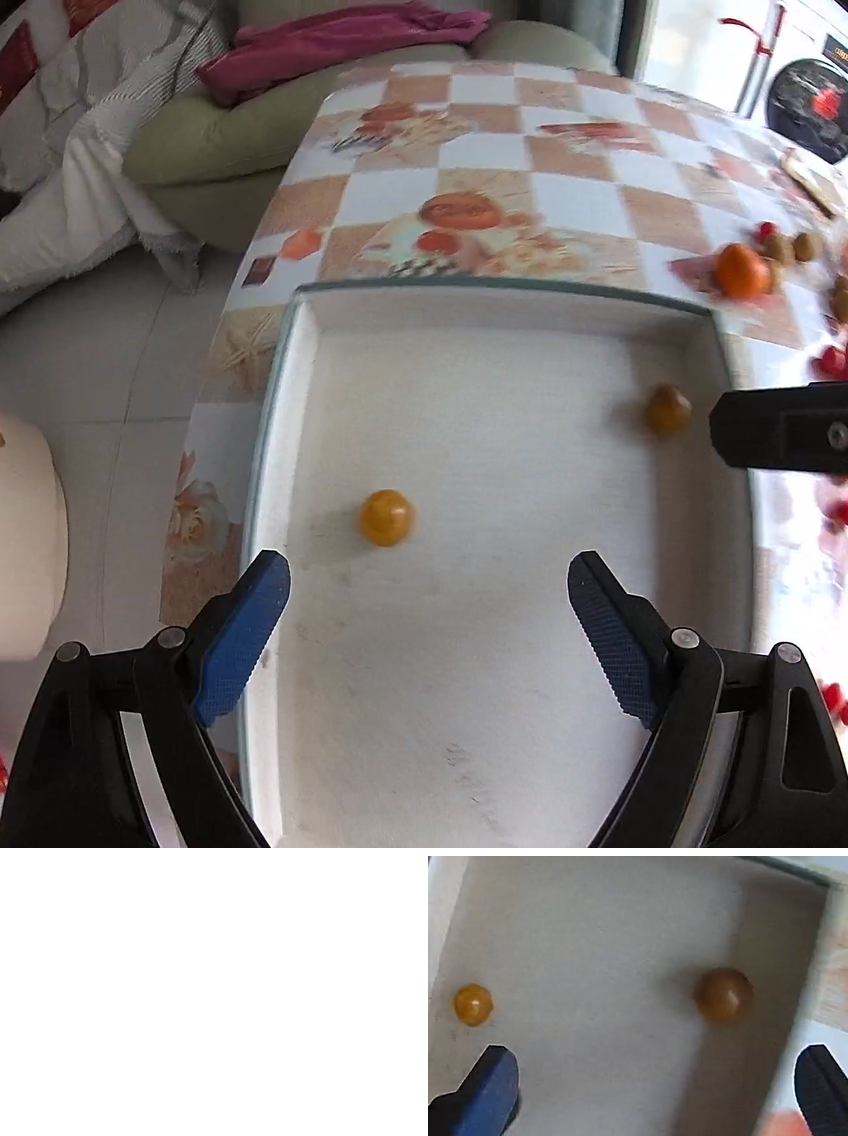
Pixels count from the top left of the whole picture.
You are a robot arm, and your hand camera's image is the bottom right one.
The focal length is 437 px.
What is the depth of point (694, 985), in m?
0.19
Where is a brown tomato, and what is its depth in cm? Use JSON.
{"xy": [724, 995], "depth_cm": 17.1}
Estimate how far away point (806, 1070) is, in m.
0.10
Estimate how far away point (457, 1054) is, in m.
0.23
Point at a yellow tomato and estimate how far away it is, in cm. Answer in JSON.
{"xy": [473, 1003], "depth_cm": 20.6}
